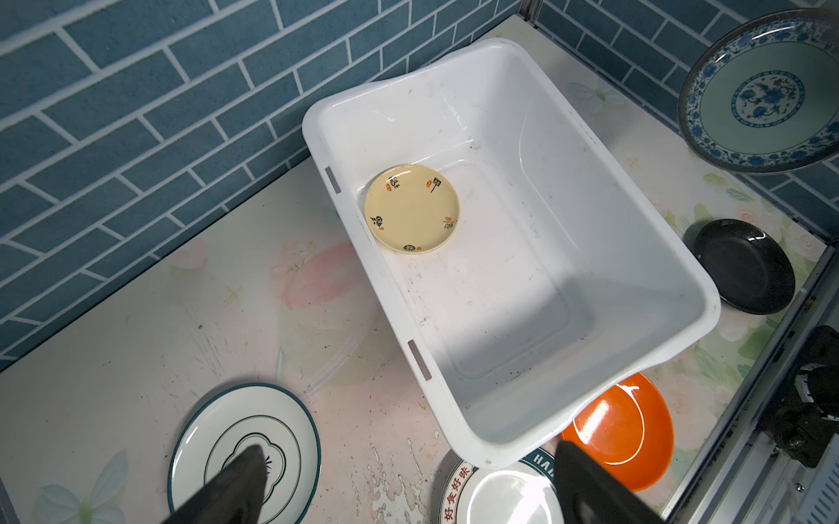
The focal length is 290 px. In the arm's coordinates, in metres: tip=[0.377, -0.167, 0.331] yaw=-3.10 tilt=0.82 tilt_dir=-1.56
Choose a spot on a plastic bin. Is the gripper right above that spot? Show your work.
Plastic bin: pixel (613, 227)
Spot straight below the gripper: (397, 416)
Gap right in the image ≈ 0.268 m
Gap up in the image ≈ 0.205 m
Image right, in the arm's axes = (cos(yaw), sin(yaw)) = (cos(-3.10), sin(-3.10)) = (-0.999, -0.042)
Image up, in the arm's axes = (-sin(yaw), cos(yaw)) = (0.042, -0.999)
Move = gap right × image right + gap up × image up = 0.268 × (-0.999, -0.042) + 0.205 × (0.042, -0.999) = (-0.259, -0.216) m
Target = tip + move = (0.377, -0.167) + (-0.259, -0.216) = (0.118, -0.383) m
Distance to move = √((-0.259)² + (-0.216)²) = 0.337 m
Lined up (within 0.02 m)? 0.337 ≥ 0.02, so no
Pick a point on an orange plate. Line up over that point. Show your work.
Orange plate: pixel (622, 431)
Spot straight below the gripper: (397, 416)
Gap right in the image ≈ 0.304 m
Gap up in the image ≈ -0.020 m
Image right, in the arm's axes = (cos(yaw), sin(yaw)) = (cos(-3.10), sin(-3.10)) = (-0.999, -0.042)
Image up, in the arm's axes = (-sin(yaw), cos(yaw)) = (0.042, -0.999)
Move = gap right × image right + gap up × image up = 0.304 × (-0.999, -0.042) + (-0.020) × (0.042, -0.999) = (-0.305, 0.007) m
Target = tip + move = (0.377, -0.167) + (-0.305, 0.007) = (0.072, -0.160) m
Distance to move = √((-0.305)² + 0.007²) = 0.305 m
Lined up to begin with (within 0.02 m)? 0.305 ≥ 0.02, so no
